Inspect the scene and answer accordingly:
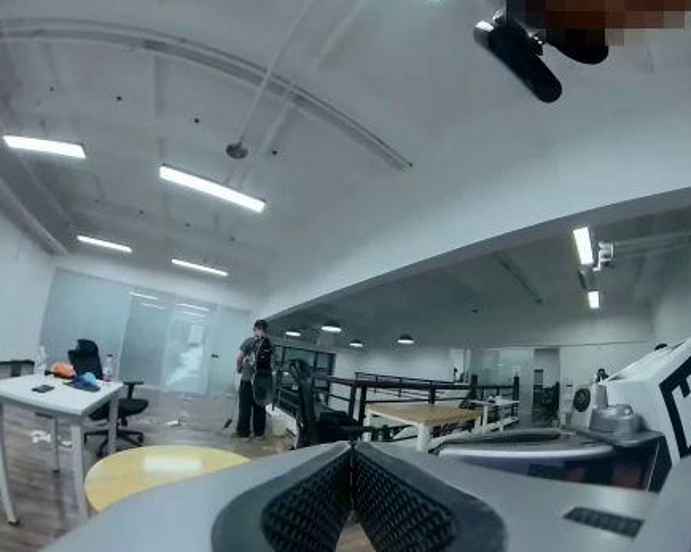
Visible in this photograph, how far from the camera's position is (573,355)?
459.2cm

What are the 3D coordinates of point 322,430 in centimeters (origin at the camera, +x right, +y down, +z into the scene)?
(-17.5, 111.3, 151.1)

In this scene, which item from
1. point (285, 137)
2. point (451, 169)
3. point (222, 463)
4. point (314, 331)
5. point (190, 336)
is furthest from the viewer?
point (314, 331)

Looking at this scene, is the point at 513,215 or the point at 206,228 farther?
the point at 206,228

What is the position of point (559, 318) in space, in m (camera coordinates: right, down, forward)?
(5.727, 0.889, 5.108)

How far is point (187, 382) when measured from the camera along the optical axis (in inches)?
193.44

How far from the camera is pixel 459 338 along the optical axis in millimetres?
6371

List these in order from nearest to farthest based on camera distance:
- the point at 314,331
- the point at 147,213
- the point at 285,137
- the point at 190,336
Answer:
1. the point at 285,137
2. the point at 147,213
3. the point at 190,336
4. the point at 314,331

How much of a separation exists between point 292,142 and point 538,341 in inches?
280.86

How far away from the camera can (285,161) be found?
3225mm

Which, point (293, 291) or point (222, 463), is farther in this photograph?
point (293, 291)

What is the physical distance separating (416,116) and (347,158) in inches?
41.72

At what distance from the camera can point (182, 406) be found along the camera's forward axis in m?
3.61

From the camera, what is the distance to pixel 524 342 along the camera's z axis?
18.085ft

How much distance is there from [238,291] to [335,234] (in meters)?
3.95

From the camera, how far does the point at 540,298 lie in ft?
18.30

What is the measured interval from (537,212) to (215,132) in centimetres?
350.6

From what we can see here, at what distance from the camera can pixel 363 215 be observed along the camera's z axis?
3.27 m

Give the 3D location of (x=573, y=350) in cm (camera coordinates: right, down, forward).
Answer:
(598.0, 165.3, 463.6)

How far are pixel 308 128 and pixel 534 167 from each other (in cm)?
233.8

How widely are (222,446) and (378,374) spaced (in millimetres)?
5721

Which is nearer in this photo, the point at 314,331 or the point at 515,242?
the point at 515,242

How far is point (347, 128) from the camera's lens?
2.40 meters
